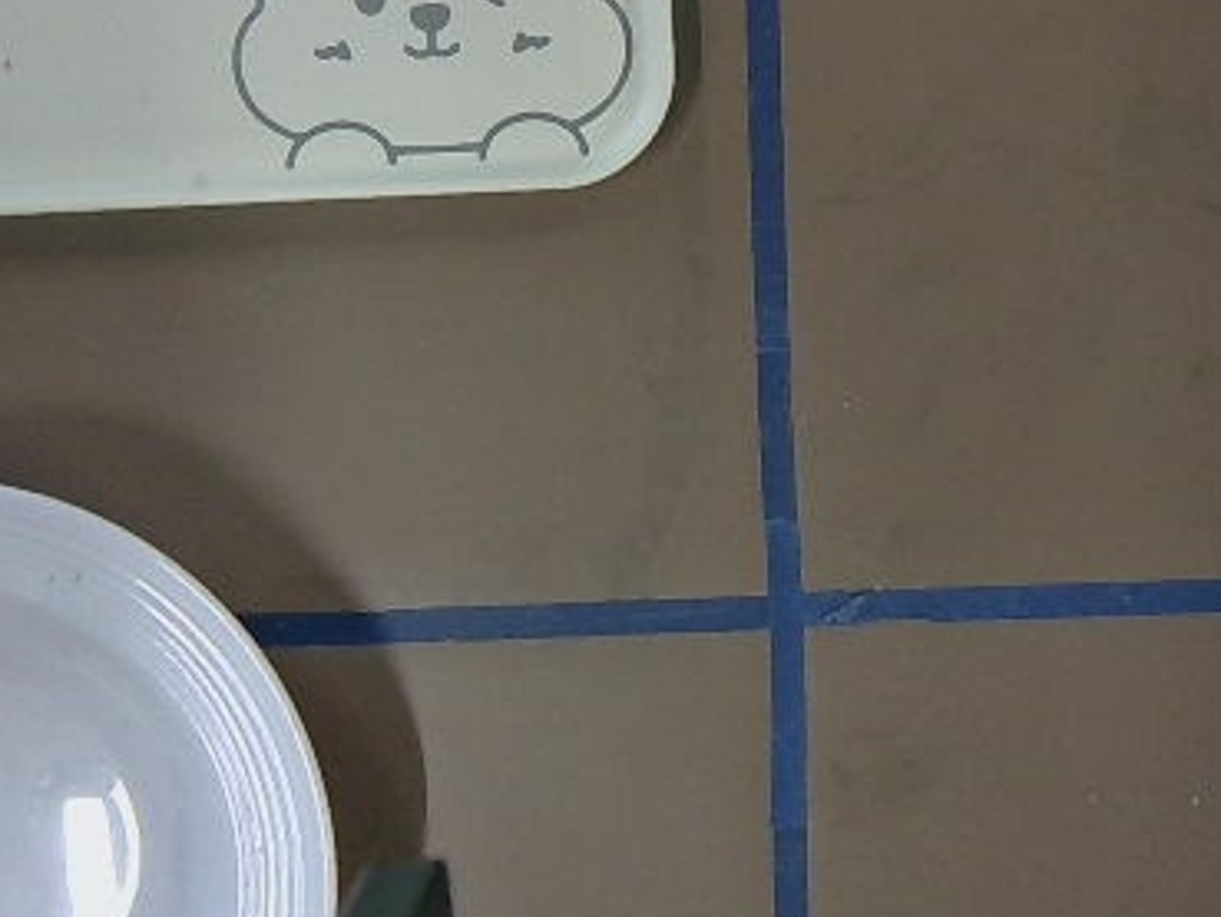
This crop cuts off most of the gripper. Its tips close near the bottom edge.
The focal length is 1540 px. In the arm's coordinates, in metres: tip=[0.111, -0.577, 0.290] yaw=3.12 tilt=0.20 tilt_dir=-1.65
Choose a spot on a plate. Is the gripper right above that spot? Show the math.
Plate: pixel (38, 842)
Going straight down, the gripper lands at: (834, 614)
Gap right in the picture ~ -0.232 m
Gap up in the picture ~ -0.061 m
Picture right, in the arm's axes = (cos(yaw), sin(yaw)) = (cos(3.12), sin(3.12)) = (-1.000, 0.022)
Picture up, in the arm's axes = (-sin(yaw), cos(yaw)) = (-0.022, -1.000)
Move = gap right * picture right + gap up * picture up = -0.232 * (-1.000, 0.022) + (-0.061) * (-0.022, -1.000) = (0.233, 0.056) m
Goal = tip + move = (0.111, -0.577) + (0.233, 0.056) = (0.344, -0.521) m
Distance to move = sqrt(0.233**2 + 0.056**2) = 0.240 m
Lined up (within 0.02 m)? 0.240 >= 0.02, so no
